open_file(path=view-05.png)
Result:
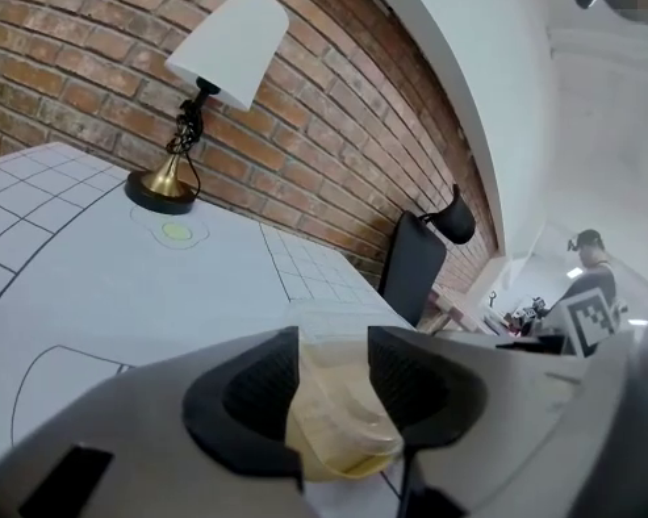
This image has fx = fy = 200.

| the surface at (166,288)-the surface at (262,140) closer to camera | The surface at (166,288). |
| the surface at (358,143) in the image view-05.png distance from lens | 0.510 m. |
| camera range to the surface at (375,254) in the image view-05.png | 0.825 m. |
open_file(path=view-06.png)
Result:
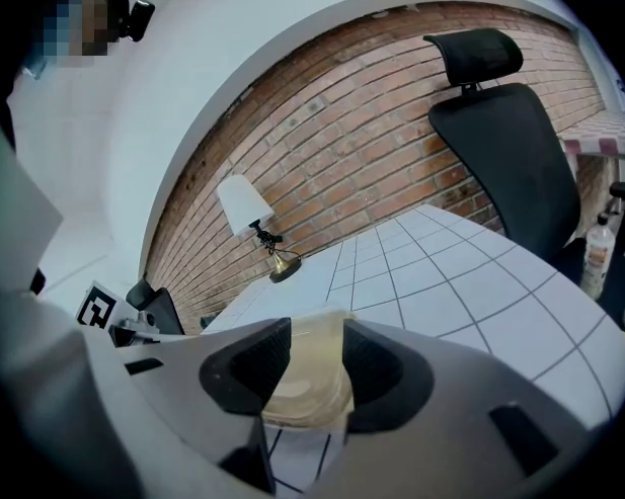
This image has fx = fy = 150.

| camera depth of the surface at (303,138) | 0.452 m. |
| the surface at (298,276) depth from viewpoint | 0.465 m. |
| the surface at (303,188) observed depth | 0.523 m. |
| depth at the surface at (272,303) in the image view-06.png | 0.391 m. |
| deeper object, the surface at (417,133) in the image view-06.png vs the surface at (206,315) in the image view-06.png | The surface at (206,315) in the image view-06.png. |
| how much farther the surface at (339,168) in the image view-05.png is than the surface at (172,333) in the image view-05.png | 0.380 m. |
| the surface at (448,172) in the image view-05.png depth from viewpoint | 0.771 m. |
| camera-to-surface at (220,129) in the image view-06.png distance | 0.503 m. |
